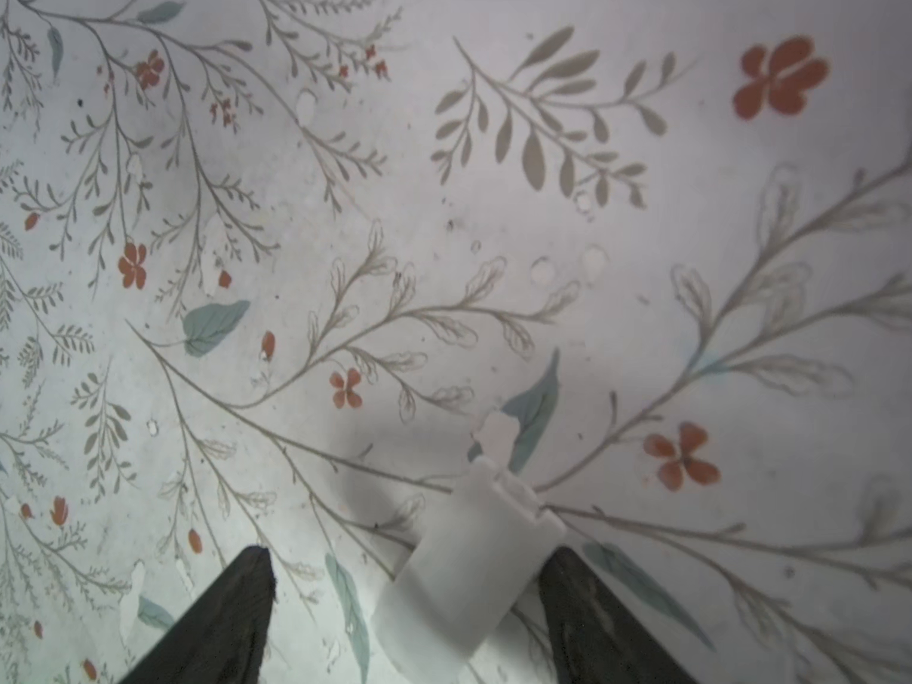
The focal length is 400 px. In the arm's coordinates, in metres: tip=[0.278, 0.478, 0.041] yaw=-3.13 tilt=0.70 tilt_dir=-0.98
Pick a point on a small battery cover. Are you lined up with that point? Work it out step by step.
Small battery cover: at (465, 576)
Going straight down, the gripper lands at: (422, 552)
Offset right in the image ≈ 0.011 m
Offset up in the image ≈ -0.004 m
Image right, in the arm's axes = (cos(yaw), sin(yaw)) = (cos(-3.13), sin(-3.13)) = (-1.000, -0.012)
Image up, in the arm's axes = (-sin(yaw), cos(yaw)) = (0.012, -1.000)
Move = offset right · image right + offset up · image up = 0.011 · (-1.000, -0.012) + (-0.004) · (0.012, -1.000) = (-0.011, 0.004) m
Target = tip + move = (0.278, 0.478) + (-0.011, 0.004) = (0.267, 0.482) m
Distance to move = √((-0.011)² + 0.004²) = 0.012 m
Lined up (within 0.02 m)? 0.012 < 0.02, so yes
